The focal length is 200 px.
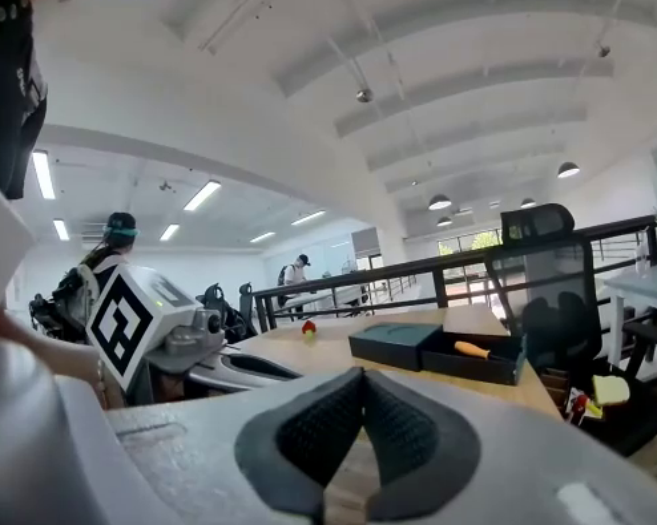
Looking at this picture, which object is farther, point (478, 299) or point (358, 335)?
point (478, 299)

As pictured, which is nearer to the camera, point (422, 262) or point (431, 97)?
point (422, 262)

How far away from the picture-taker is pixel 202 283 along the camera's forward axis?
17.368 ft

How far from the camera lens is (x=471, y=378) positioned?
292mm

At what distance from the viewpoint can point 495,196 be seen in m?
4.550

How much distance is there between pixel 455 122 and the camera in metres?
3.037

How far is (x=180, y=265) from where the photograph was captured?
4923mm

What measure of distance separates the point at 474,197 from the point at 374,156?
3.291m

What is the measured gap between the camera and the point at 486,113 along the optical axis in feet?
8.656

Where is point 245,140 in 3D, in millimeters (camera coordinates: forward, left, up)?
(1820, 856, 1216)

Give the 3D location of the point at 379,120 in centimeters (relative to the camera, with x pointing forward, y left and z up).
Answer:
(307.2, -83.0, 253.2)

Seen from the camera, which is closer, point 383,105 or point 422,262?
point 422,262

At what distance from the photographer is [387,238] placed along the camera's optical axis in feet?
18.488

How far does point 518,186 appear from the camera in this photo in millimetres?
4146

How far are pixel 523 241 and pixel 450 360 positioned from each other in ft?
2.230

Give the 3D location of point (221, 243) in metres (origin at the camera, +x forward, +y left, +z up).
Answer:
(5.859, 3.244, 0.571)

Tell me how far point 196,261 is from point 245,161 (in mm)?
4627

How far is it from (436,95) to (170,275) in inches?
274.45

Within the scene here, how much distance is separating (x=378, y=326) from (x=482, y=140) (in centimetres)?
498.7

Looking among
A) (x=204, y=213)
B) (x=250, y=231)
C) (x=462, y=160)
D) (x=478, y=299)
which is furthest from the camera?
(x=250, y=231)

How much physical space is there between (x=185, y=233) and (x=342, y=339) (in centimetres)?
599.3

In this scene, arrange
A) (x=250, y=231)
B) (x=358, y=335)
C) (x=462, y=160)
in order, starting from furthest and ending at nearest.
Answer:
(x=250, y=231) > (x=462, y=160) > (x=358, y=335)

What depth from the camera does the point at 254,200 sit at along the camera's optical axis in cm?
487.6
